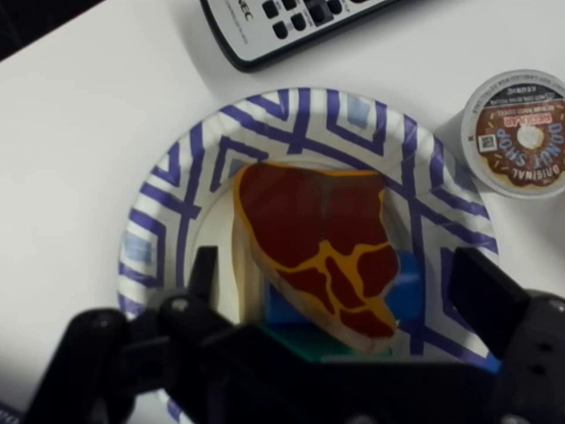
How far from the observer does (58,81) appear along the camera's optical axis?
0.202m

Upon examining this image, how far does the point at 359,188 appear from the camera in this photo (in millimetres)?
194

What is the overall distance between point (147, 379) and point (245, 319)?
0.294 feet

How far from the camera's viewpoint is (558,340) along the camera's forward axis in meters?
0.098

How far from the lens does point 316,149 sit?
19.9cm

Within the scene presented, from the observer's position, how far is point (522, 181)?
0.173 metres

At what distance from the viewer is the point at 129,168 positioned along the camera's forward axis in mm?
204

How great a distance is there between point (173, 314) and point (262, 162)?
10.4cm

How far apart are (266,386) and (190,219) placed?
0.400 feet

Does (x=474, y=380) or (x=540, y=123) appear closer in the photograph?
(x=474, y=380)

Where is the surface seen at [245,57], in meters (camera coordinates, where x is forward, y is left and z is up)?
(0.193, 0.017, 0.069)

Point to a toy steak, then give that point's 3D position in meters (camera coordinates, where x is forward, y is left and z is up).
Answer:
[313,230], at (0.176, -0.012, -0.008)

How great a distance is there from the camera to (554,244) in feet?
0.729

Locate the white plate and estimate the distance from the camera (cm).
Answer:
(139, 250), 16.9 cm

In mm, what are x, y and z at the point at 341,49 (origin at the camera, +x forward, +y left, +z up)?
(216, -29, 80)

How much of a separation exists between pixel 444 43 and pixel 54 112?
7.64 inches

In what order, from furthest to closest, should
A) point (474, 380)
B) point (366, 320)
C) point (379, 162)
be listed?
point (379, 162), point (366, 320), point (474, 380)

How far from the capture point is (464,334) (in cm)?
18.3

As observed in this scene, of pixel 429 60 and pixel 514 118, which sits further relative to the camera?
pixel 429 60
